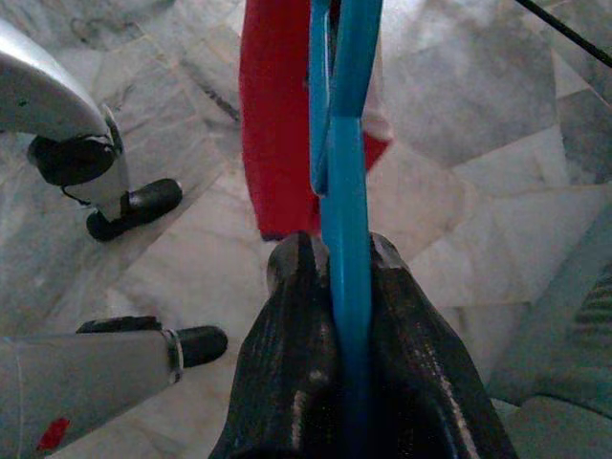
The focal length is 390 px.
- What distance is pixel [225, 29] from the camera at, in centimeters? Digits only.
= 80.4
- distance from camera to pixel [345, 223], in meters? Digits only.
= 0.071
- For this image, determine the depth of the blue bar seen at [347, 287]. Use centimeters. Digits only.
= 6.7
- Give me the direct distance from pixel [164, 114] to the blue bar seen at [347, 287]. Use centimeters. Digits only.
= 79.2
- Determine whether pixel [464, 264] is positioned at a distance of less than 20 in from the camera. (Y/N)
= N.
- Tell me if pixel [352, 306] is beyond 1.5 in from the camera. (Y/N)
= Y.
